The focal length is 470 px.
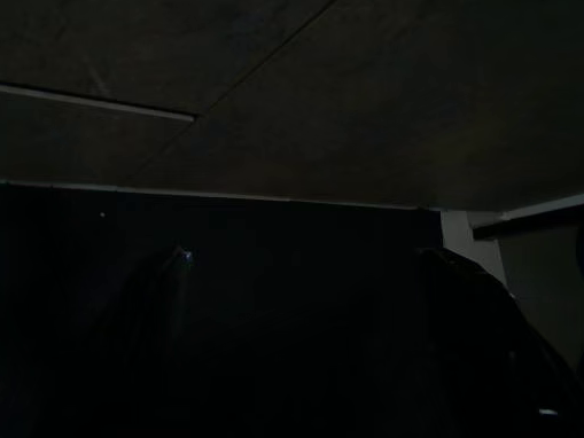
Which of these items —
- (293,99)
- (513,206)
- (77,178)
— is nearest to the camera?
(293,99)

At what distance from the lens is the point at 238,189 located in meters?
0.74

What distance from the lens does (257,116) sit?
1.556 ft

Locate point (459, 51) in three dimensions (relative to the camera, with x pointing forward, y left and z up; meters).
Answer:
(0.396, -0.141, 0.142)

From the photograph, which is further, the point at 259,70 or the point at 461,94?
the point at 461,94

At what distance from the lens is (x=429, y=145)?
24.90 inches

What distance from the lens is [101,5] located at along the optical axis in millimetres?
282

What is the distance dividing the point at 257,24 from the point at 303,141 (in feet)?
0.81

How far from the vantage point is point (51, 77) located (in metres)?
0.35

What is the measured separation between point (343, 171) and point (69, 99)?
1.381 feet

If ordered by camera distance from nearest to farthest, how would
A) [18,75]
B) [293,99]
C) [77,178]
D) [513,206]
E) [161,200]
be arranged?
[18,75], [293,99], [77,178], [161,200], [513,206]

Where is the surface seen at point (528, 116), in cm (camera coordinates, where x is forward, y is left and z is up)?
(57.3, -28.4, 12.4)

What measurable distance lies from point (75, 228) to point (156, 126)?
0.32 m

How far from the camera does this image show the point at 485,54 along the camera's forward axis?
409 mm

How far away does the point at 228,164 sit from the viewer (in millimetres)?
615

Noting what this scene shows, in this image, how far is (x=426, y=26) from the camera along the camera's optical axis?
354mm

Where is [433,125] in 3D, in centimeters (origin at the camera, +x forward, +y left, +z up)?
(56.0, -16.7, 11.2)

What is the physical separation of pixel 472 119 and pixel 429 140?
0.222 feet

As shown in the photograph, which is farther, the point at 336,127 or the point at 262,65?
the point at 336,127

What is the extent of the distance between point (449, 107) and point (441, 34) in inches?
6.22

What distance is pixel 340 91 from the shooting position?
1.454 ft

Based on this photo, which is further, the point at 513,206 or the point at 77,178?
the point at 513,206

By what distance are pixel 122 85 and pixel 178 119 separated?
84mm
